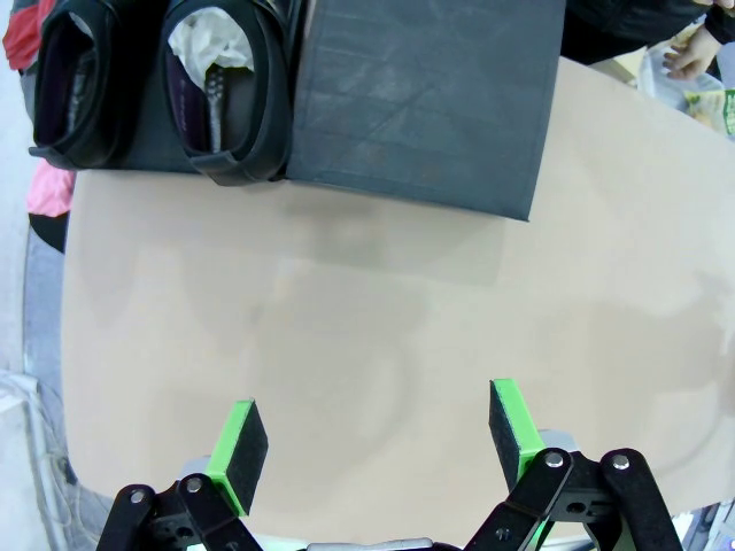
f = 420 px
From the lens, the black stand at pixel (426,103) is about 31.6 cm away.
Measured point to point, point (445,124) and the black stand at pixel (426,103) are 2.3 cm apart.
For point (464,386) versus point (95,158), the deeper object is point (464,386).
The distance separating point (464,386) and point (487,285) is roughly 10.7 cm.
